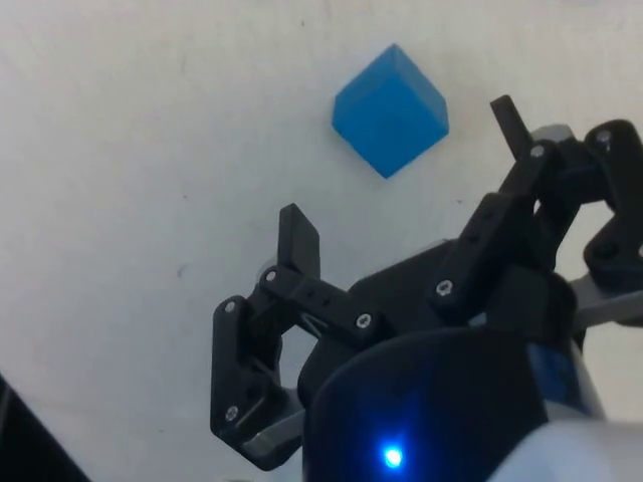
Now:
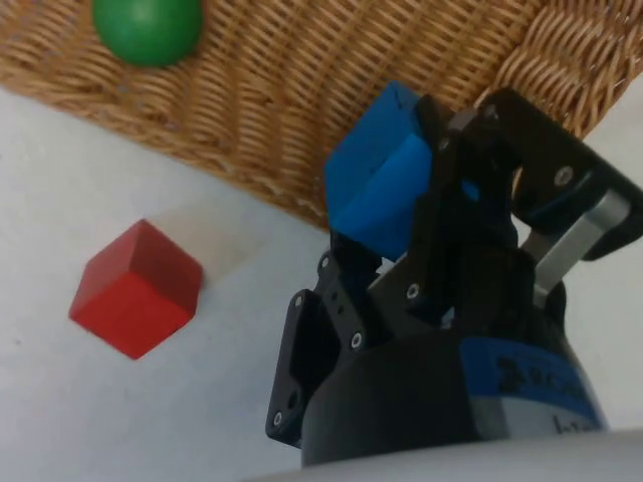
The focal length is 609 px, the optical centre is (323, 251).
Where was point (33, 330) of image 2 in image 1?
out of view
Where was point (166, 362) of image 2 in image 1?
[243, 32]
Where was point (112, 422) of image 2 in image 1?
[150, 92]
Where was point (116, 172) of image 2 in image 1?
out of view
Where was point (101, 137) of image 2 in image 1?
out of view
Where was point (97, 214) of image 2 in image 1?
out of view
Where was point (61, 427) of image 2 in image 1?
[93, 74]
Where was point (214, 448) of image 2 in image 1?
[239, 179]
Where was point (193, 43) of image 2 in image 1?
out of view
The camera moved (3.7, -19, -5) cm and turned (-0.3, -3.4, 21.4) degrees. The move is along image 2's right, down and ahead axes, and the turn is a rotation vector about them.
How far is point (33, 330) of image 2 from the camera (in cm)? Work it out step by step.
In image 1: out of view, so can't triangulate
Depth by eye ~ 40.2 cm
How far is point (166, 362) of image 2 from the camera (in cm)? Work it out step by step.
In image 1: (243, 32)
Lens distortion: small
Without the rotation = (243, 32) rotated by (0.3, 3.4, -21.4) degrees = (204, 68)
Parallax in y = 68 - 362 = -294 px
Pixels from centre = 68 - 251 = -183 px
Depth = (focal length * move down - pixels from centre * move ahead) / parallax = (609 * (-19) - (-183) * (-5)) / (-294) = (-11571 - 915) / (-294) = -12486 / (-294) = 42.5 cm
